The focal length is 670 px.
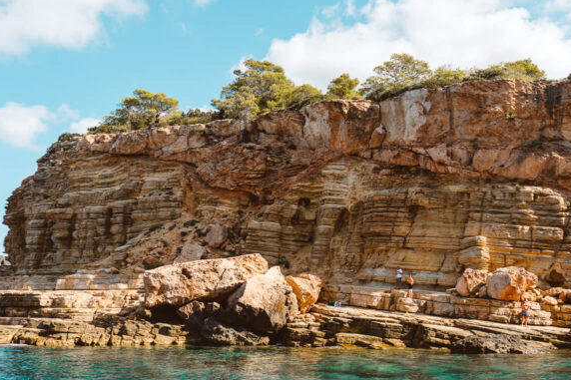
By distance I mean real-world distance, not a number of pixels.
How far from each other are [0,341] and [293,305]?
12.4 meters

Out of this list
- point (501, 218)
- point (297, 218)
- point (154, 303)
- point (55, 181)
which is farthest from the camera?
point (55, 181)

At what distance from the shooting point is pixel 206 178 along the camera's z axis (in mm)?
47030

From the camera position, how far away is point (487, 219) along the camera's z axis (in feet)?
120

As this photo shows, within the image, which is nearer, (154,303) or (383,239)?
(154,303)

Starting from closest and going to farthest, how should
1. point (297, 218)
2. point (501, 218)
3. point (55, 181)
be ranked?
1. point (501, 218)
2. point (297, 218)
3. point (55, 181)

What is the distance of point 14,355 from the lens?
23.7 metres

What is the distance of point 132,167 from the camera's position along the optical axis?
50747mm

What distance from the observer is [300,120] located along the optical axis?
44536 millimetres

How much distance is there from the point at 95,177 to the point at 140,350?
2879cm

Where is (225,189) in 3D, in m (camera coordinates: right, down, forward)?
(-4.23, -0.06, 46.56)

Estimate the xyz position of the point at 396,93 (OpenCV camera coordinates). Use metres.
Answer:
(7.12, -6.21, 43.59)

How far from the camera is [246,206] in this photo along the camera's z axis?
46.4 metres

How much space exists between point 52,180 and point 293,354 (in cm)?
3753

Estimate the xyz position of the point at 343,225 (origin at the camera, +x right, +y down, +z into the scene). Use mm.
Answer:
(3643, 2269, 42236)

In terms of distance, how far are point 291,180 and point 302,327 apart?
55.2 feet

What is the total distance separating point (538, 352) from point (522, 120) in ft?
55.0

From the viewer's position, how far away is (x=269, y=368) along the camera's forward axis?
21146 millimetres

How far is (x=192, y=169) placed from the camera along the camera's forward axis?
48415mm

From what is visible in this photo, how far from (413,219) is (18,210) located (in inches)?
1432

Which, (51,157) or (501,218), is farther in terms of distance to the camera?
(51,157)

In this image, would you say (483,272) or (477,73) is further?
(477,73)

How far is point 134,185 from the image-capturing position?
49.8 metres
